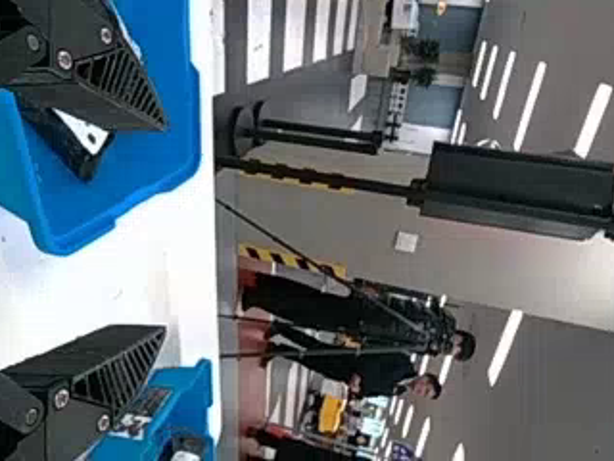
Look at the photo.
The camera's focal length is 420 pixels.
> What's the depth to the surface at 536,162? In meters, please. A rough figure will do.
Roughly 1.7 meters
> What's the depth to the surface at 198,177? In meters, please. A rough figure will do.
Roughly 0.7 meters
> What's the depth to the surface at 542,421? In meters, please. A rough figure will do.
Roughly 3.6 meters
> What's the depth to the surface at 281,196? In meters, please. A rough figure will do.
Roughly 2.8 meters
> What's the depth to the surface at 104,440? In meters, please. A rough figure will do.
Roughly 0.5 meters
> What's the depth to the surface at 100,210? In meters, please. A rough figure will do.
Roughly 0.4 meters
> 1 meter — is the surface at 553,315 closer than that to the camera? Write 1 for yes and 0 for no.
0
